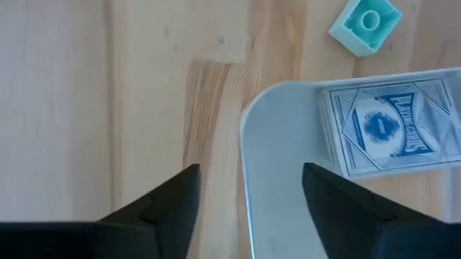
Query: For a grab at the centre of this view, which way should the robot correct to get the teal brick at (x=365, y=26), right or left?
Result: right
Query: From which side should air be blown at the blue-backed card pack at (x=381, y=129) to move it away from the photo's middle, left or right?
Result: left
